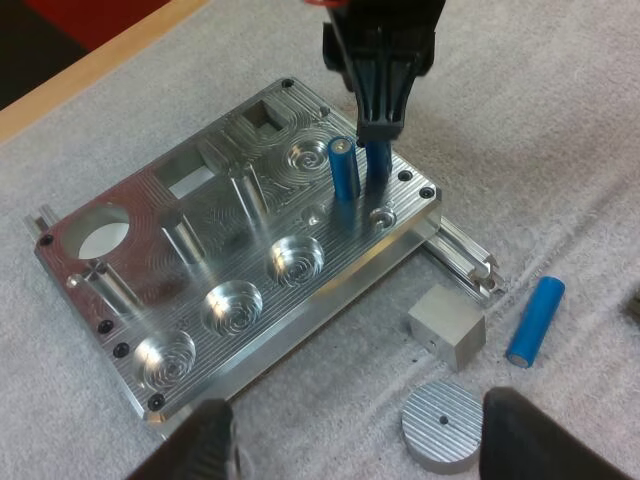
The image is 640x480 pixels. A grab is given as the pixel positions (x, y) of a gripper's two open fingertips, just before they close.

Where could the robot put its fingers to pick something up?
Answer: [[161, 260], [213, 231]]

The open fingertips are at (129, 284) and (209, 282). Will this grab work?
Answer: No

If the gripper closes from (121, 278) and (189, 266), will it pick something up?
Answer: No

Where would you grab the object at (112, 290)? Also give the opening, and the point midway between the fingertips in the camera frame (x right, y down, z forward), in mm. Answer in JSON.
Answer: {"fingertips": [[91, 314], [140, 274]], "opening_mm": 39, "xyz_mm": [-139, 28, 395]}

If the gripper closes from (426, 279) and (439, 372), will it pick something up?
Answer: No

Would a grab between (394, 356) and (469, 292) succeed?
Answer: Yes

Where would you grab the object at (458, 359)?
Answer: [[386, 349], [508, 328]]

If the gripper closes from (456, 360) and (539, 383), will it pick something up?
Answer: No

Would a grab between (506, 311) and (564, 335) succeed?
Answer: Yes

